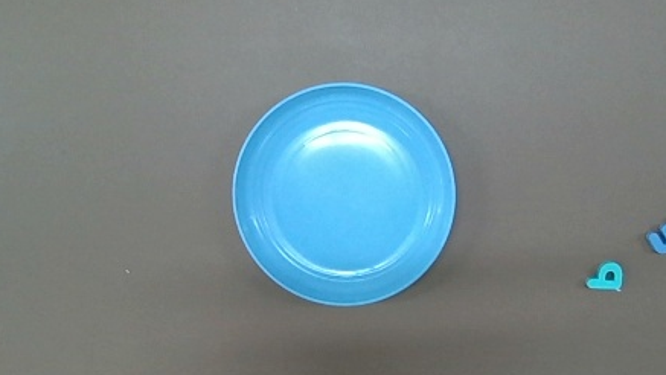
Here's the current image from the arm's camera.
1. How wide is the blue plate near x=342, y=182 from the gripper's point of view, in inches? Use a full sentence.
The estimated width of the blue plate near x=342, y=182 is 7.7 in.
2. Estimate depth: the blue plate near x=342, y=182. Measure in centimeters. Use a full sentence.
The range from the camera to the blue plate near x=342, y=182 is 53.8 cm.
